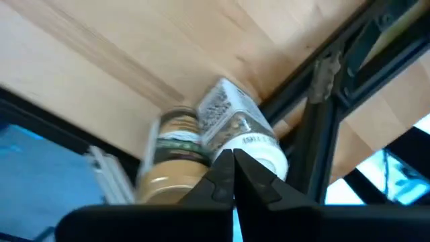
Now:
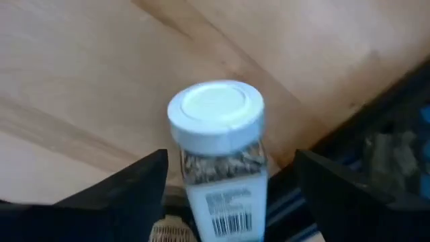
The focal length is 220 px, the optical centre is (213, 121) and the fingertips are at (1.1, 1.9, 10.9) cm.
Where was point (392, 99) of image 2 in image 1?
[332, 39]
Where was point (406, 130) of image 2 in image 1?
[337, 52]
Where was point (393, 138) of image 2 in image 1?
[331, 59]
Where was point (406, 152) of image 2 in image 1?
[336, 63]
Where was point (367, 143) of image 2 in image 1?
[316, 66]
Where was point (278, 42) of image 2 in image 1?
out of view
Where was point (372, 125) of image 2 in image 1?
[319, 55]
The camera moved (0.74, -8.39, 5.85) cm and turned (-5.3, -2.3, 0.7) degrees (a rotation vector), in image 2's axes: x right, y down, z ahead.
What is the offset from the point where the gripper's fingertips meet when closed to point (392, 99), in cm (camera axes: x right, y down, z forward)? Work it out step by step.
In image 1: (332, 39)
Lens distortion: small
With the camera's turn undone = (332, 39) rotated by (5.3, 2.3, -0.7) degrees = (348, 11)
Parallax in y = 11 - 99 = -88 px
Pixels from centre = 11 - 121 = -110 px
Depth = (focal length * move down - pixels from centre * move ahead) / parallax = (220 * (-8.39) - (-110) * 5.85) / (-88) = (-1845.8 - (-643.5)) / (-88) = -1202.3 / (-88) = 13.7 cm
Right of the camera ≈ 11.3 cm
Down from the camera ≈ -1.4 cm
Offset = (right, down, depth) - fingertips = (11.3, -1.4, 13.7) - (1.1, 1.9, 10.9) = (10.2, -3.3, 2.8) cm
Between the fingers? no
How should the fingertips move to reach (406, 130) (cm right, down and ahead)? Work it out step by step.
In image 1: (337, 52)
Lens distortion: small
With the camera's turn undone = (337, 52) rotated by (5.3, 2.3, -0.7) degrees = (353, 25)
Parallax in y = 25 - 130 = -105 px
Pixels from centre = 25 - 121 = -96 px
Depth = (focal length * move down - pixels from centre * move ahead) / parallax = (220 * (-8.39) - (-96) * 5.85) / (-105) = (-1845.8 - (-561.6)) / (-105) = -1284.2 / (-105) = 12.2 cm
Right of the camera = (x - centre x) * depth / focal length = (406 - 213) * 12.2 / 220 = 10.7 cm
Down from the camera = (y - centre y) * depth / focal length = (130 - 121) * 12.2 / 220 = 0.5 cm
Offset = (right, down, depth) - fingertips = (10.7, 0.5, 12.2) - (1.1, 1.9, 10.9) = (9.6, -1.4, 1.3) cm
Between the fingers? no
